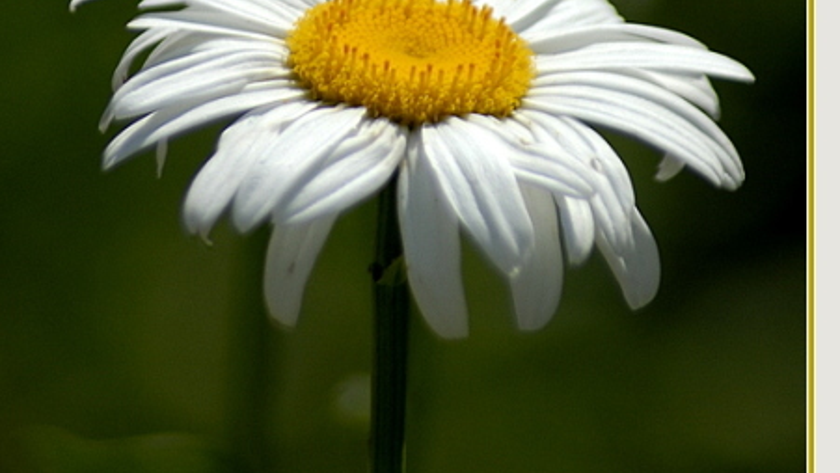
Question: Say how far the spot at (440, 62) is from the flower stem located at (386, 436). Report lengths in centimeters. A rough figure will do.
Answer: Approx. 4 cm.

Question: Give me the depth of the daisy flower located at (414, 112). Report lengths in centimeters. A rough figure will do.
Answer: Approx. 21 cm.

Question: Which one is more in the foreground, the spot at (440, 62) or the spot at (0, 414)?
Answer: The spot at (440, 62).

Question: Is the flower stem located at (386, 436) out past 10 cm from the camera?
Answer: Yes.

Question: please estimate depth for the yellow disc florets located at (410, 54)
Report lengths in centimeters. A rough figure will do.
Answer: Approx. 22 cm.

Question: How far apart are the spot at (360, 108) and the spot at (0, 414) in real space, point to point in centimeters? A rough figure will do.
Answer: Approx. 11 cm.

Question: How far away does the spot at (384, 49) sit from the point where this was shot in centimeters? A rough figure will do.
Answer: Approx. 22 cm.

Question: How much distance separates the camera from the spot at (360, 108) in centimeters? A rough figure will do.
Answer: Approx. 22 cm.

